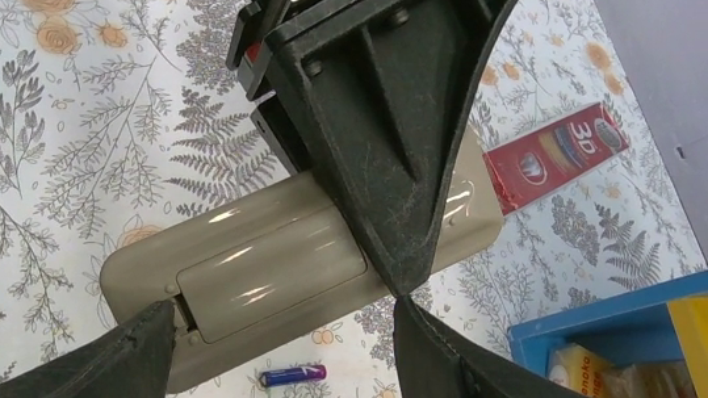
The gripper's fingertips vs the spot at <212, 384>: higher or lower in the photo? The gripper's fingertips are higher in the photo.
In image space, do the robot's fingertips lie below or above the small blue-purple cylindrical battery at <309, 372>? The robot's fingertips appear above the small blue-purple cylindrical battery at <309, 372> in the photo.
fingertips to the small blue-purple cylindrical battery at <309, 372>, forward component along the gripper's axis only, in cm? 7.3 cm ahead.
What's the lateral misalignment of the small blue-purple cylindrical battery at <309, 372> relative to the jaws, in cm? Probably 1.5 cm to the right.
